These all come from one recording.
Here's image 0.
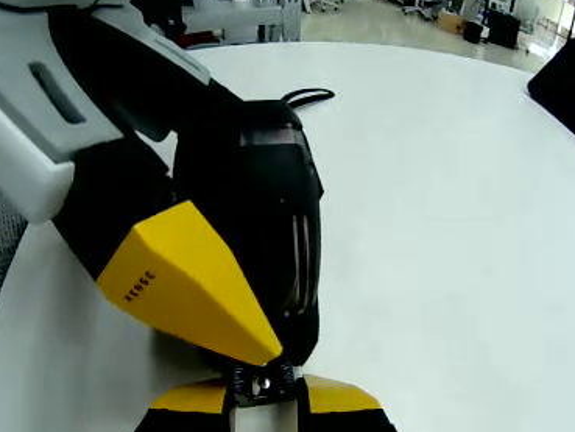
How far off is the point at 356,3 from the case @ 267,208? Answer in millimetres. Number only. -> 5094
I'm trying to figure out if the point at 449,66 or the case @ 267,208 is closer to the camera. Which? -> case @ 267,208
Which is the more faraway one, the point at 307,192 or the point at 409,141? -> point at 409,141
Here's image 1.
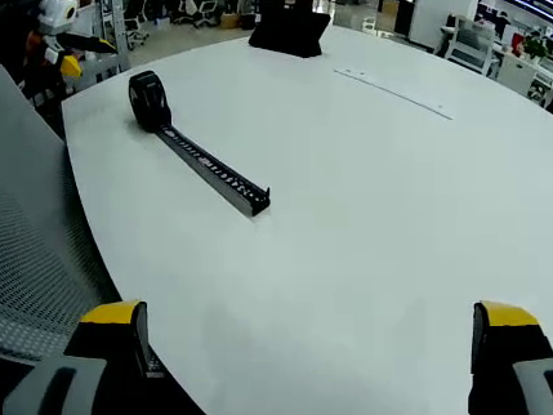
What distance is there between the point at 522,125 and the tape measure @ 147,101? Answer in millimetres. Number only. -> 860
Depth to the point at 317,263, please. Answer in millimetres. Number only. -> 242
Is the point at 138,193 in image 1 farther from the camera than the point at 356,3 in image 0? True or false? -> false
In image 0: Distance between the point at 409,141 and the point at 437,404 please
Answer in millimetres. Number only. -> 198
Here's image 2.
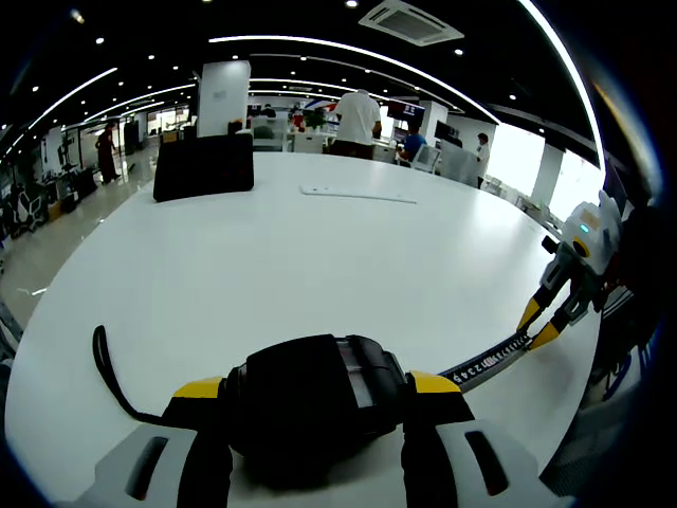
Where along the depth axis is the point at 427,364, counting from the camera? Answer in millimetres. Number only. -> 166
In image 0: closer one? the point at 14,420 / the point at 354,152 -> point at 14,420
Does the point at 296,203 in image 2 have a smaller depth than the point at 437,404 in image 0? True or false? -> false
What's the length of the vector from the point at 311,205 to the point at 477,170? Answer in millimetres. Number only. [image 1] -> 284
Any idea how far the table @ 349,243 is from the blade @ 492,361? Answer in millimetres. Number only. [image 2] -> 230
